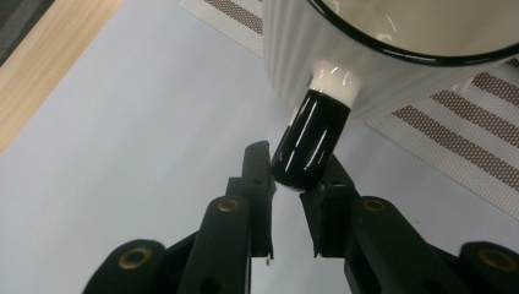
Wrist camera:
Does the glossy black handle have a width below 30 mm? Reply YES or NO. YES
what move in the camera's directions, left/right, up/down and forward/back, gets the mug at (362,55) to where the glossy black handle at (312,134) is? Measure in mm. left 8 mm; down 16 mm; forward 12 mm
